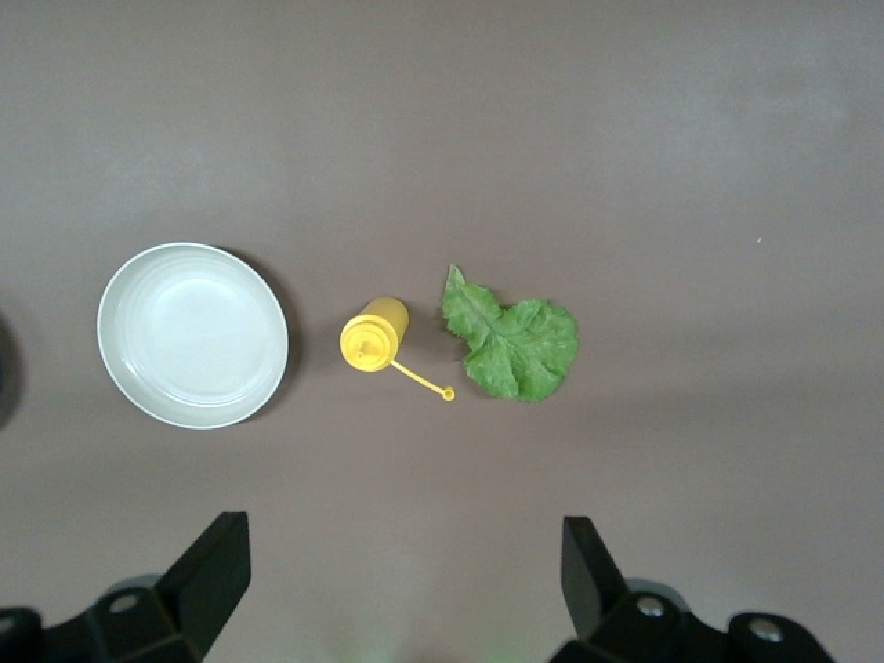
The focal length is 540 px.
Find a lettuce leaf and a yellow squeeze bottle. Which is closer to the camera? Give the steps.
Lettuce leaf: at (510, 339), depth ≈ 55.7 cm
Yellow squeeze bottle: at (376, 336), depth ≈ 42.1 cm
Comparison: 42.1 < 55.7
Closer to the camera: yellow squeeze bottle
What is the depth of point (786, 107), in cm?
52.7
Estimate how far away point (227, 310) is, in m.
0.565
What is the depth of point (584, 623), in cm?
12.3
